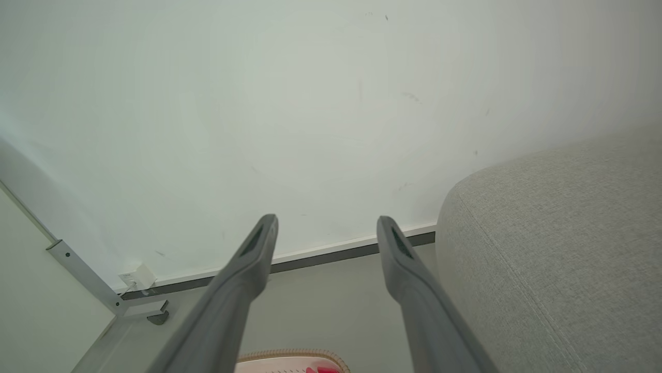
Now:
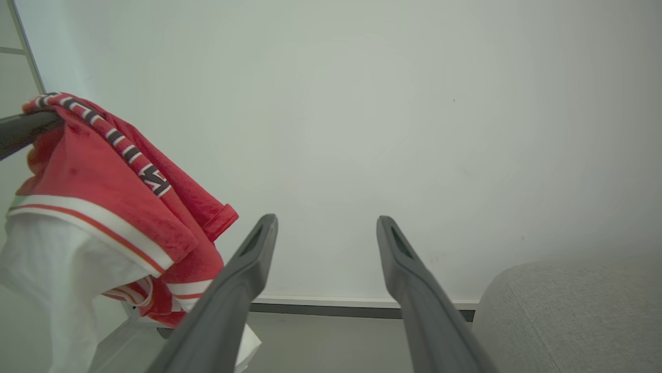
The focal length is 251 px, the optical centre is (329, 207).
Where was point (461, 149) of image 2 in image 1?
[402, 72]
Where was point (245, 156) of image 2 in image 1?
[181, 125]
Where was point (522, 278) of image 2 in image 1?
[471, 187]
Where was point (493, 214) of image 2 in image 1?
[445, 134]
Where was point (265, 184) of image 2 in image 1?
[211, 151]
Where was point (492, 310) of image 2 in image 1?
[446, 222]
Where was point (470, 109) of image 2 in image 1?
[404, 24]
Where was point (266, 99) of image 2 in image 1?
[184, 54]
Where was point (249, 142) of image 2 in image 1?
[180, 108]
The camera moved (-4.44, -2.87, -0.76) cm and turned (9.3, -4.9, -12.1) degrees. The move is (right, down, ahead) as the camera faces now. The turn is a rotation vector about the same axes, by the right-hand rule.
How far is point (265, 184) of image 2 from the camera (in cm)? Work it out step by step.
In image 1: (211, 151)
Lens distortion: small
Corrected for the turn = (211, 151) rotated by (-9.3, 4.9, 12.1) degrees = (248, 174)
Disparity in x = 248 - 265 = -17 px
Pixels from centre = 248 - 329 = -81 px
Depth = (focal length · move right - pixels from centre · move ahead) / disparity = (251 · (-4.44) - (-81) · (-0.76)) / (-17) = (-1114.44 - 61.56) / (-17) = -1176 / (-17) = 69.2 cm
